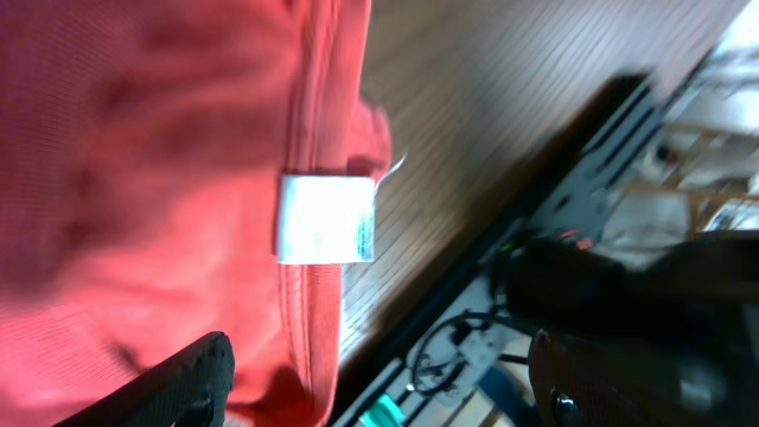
L/R of the red fabric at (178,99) w.r.t. gripper = left
sensor-to-red fabric distance = 6.4 inches
wrist cam up-down from the gripper's centerline to the red fabric = up 1.8 inches
